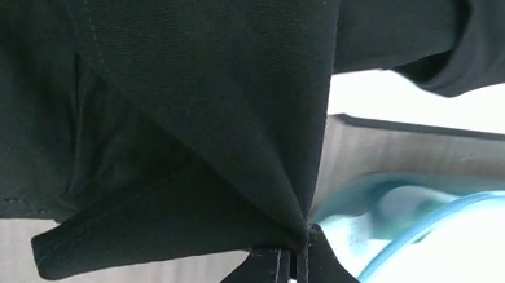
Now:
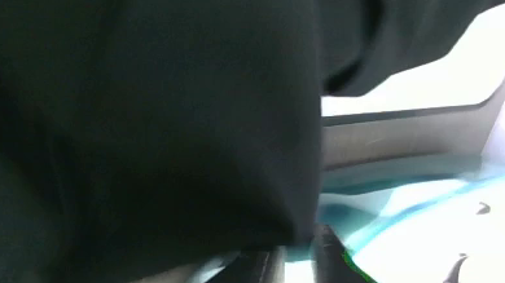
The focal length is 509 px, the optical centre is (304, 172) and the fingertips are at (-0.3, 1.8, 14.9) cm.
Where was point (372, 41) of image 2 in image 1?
[459, 43]
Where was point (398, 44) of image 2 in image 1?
[485, 55]
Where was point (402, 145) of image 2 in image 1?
[497, 169]
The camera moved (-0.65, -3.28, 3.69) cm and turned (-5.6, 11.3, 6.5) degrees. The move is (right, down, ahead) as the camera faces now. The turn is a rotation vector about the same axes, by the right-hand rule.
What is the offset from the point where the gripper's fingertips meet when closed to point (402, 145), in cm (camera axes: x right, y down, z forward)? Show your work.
In image 1: (497, 169)
Lens distortion: small
Without the rotation = (497, 169) rotated by (5.6, -11.3, -6.5) degrees = (386, 105)
Shift in y = 105 − 145 = -40 px
Pixels from centre = 105 − 172 = -67 px
Depth = (focal length × move down − pixels from centre × move ahead) / shift = (509 × (-3.28) − (-67) × 3.69) / (-40) = (-1669.52 − (-247.23)) / (-40) = -1422.29 / (-40) = 35.6 cm
Right of the camera = (x − centre x) × depth / focal length = (402 − 304) × 35.6 / 509 = 6.9 cm
Down from the camera = (y − centre y) × depth / focal length = (145 − 172) × 35.6 / 509 = -1.9 cm
Offset = (right, down, depth) − fingertips = (6.9, -1.9, 35.6) − (-0.3, 1.8, 14.9) = (7.2, -3.7, 20.7) cm
Between the fingers? no
